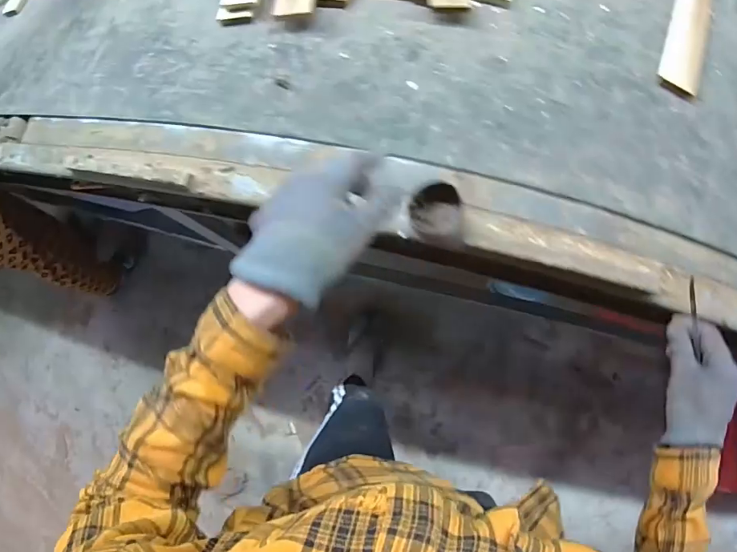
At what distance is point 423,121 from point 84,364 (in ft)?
4.693

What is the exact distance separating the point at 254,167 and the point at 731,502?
1.494 metres

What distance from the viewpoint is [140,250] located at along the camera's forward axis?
143.9 centimetres

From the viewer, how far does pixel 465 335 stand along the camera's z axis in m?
1.324

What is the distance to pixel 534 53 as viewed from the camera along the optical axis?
553mm

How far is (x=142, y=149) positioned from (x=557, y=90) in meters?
0.523

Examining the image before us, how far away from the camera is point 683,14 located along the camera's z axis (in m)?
0.516

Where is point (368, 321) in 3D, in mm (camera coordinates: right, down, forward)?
(1, 125, 1362)

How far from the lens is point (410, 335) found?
1344 mm

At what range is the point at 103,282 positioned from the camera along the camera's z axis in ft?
4.319

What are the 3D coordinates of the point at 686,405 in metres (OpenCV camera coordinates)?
(0.269, 0.101, 0.342)

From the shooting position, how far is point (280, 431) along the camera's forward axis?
1.335m

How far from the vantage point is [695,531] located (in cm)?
31.2

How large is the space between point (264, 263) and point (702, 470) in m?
0.384

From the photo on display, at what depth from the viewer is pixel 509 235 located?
0.498 meters

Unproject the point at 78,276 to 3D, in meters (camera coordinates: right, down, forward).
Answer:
(-0.792, -0.017, 1.192)

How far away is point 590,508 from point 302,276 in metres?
1.182

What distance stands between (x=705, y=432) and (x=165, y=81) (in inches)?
29.02
